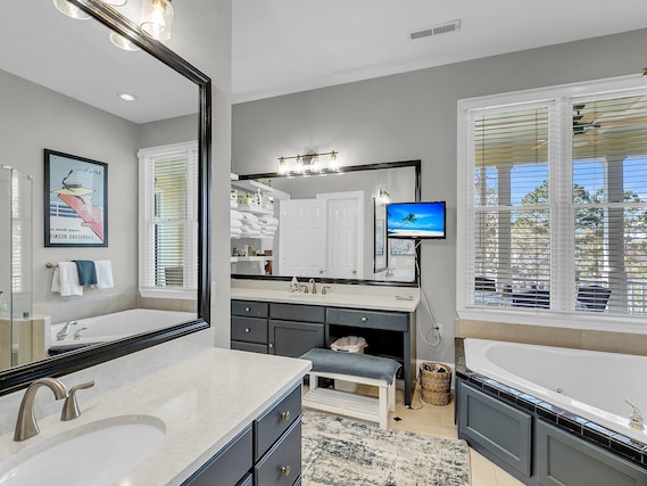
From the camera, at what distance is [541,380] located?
2.56 metres

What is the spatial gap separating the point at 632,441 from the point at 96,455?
2.09 metres

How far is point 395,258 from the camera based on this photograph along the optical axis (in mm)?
3227

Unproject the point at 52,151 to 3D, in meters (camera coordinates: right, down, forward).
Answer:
(-0.82, -0.28, 1.02)

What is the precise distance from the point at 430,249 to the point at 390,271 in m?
0.42

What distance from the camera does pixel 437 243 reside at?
3124 millimetres

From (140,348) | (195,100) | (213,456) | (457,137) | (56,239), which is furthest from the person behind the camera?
(457,137)

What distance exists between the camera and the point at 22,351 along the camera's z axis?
936mm

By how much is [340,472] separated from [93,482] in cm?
150

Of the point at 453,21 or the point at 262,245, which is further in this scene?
the point at 262,245

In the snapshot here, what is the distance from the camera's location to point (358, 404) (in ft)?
8.63

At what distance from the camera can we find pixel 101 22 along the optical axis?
3.72 ft

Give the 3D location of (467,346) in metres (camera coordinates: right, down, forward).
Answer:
(1.13, 0.81, 2.65)

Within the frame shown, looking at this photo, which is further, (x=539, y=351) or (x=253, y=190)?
(x=253, y=190)

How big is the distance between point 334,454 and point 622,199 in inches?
112

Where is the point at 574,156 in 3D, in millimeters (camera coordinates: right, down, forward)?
(2031, -699, 2751)

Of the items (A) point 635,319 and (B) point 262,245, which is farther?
(B) point 262,245

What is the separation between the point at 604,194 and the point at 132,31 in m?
3.28

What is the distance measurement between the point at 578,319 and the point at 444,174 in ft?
5.21

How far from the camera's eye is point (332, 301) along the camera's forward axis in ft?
9.70

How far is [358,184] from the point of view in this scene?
11.0 feet

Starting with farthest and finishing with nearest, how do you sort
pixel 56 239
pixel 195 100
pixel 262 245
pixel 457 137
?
pixel 262 245 → pixel 457 137 → pixel 195 100 → pixel 56 239

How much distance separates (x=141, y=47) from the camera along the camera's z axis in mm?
1294
